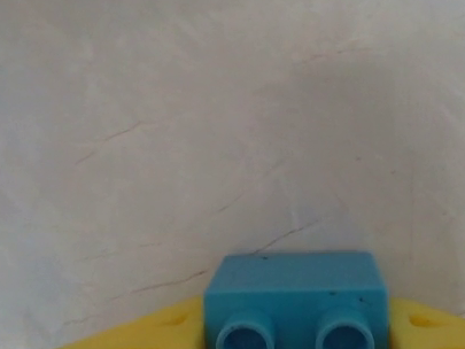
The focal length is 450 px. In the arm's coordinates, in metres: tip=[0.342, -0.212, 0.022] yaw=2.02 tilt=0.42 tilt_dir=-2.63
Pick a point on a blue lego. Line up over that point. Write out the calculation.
Blue lego: pixel (293, 328)
Going straight down, the gripper lands at: (299, 322)
Error right in the picture ~ -0.001 m
Error up in the picture ~ 0.006 m
Picture right, in the arm's axes = (cos(yaw), sin(yaw)) = (cos(2.02), sin(2.02)) = (-0.434, 0.901)
Picture up, in the arm's axes = (-sin(yaw), cos(yaw)) = (-0.901, -0.434)
Move = error right * picture right + error up * picture up = -0.001 * (-0.434, 0.901) + 0.006 * (-0.901, -0.434) = (-0.005, -0.004) m
Target = tip + move = (0.342, -0.212) + (-0.005, -0.004) = (0.337, -0.216) m
Length of the move = sqrt((-0.005)**2 + (-0.004)**2) = 0.006 m
Lined up before moving (within 0.02 m)? 0.006 < 0.02, so yes
